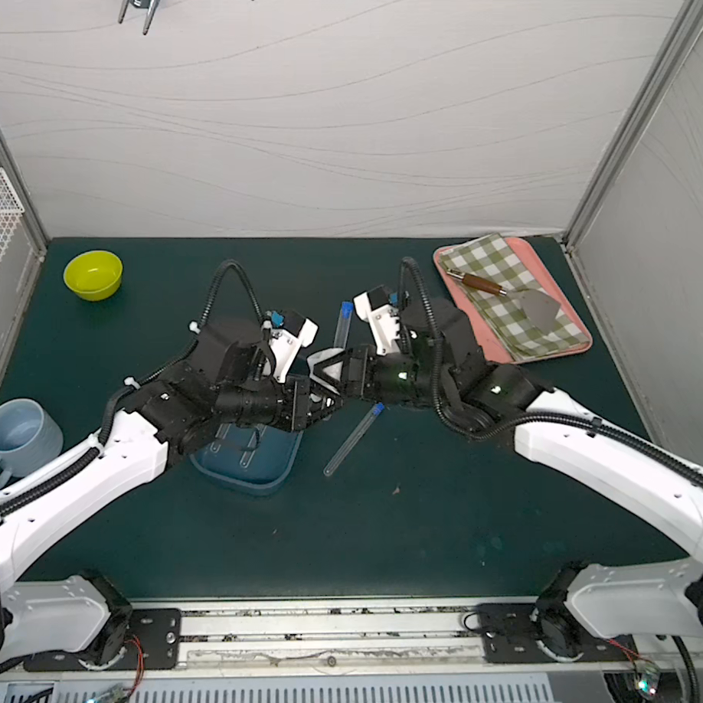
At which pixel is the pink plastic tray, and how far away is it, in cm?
(524, 253), 120.9 cm
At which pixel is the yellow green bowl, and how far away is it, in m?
(93, 276), 1.139 m
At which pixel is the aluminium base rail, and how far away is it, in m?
(359, 634), 0.767 m
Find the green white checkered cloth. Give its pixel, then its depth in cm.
(491, 258), 119.4 cm
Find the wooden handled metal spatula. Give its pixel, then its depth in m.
(537, 307), 1.103 m
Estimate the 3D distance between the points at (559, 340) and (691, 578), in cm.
59.5
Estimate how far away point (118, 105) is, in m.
1.024
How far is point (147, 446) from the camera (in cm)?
53.3
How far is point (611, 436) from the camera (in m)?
0.510
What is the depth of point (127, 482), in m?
0.527
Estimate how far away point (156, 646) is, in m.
0.744
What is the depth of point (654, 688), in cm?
72.8
